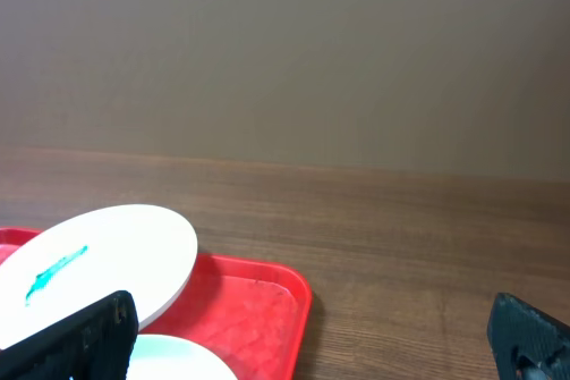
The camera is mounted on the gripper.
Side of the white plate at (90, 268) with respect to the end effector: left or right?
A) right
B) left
B
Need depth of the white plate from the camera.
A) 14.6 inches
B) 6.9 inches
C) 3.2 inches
A
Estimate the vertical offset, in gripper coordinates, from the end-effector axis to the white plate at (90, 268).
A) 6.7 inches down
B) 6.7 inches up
A
